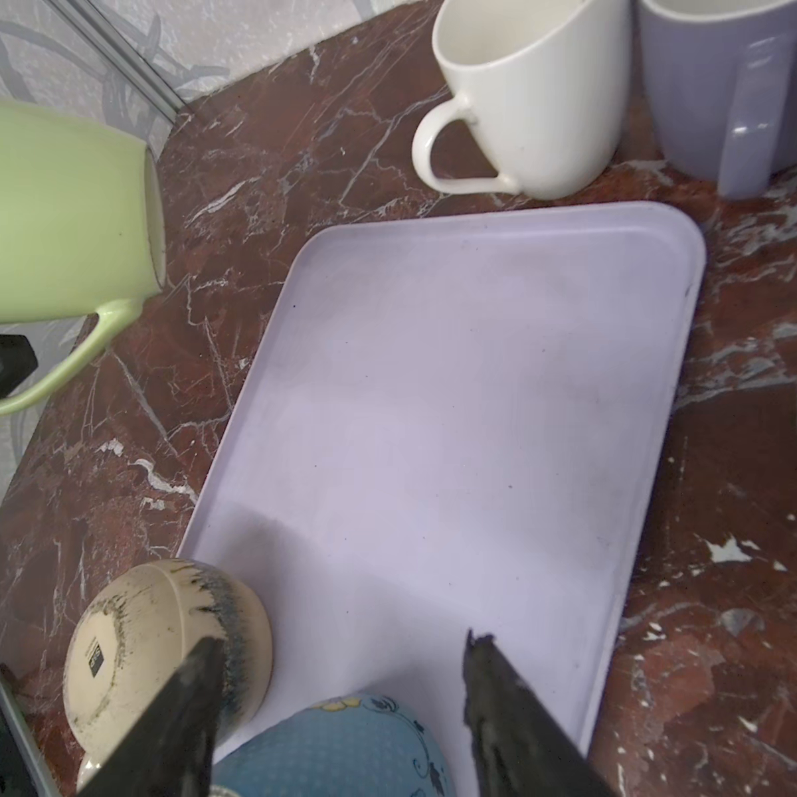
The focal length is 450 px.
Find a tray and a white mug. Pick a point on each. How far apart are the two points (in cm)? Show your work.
Tray: pixel (427, 491), depth ≈ 25.1 cm
White mug: pixel (533, 59), depth ≈ 18.3 cm
Gap in the image plane ≈ 18.1 cm
Depth gap = 25.1 - 18.3 = 6.8 cm
Straight-line distance = √(gap in the image plane² + depth gap²) = √(18.1² + 6.8²) = 19.3 cm
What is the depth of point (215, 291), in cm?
45.6
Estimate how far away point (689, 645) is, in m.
0.172
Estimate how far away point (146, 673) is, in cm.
21.4
